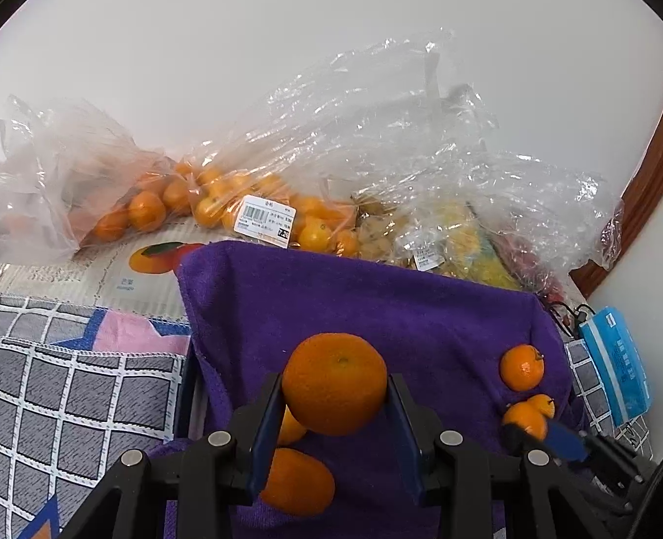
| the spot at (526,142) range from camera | 12.9 in |
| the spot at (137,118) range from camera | 10.5 in |
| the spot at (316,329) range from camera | 8.7 in |
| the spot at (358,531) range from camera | 4.7 in |
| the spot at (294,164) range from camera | 10.5 in |
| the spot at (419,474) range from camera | 2.5 in |
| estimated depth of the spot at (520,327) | 10.7 in |
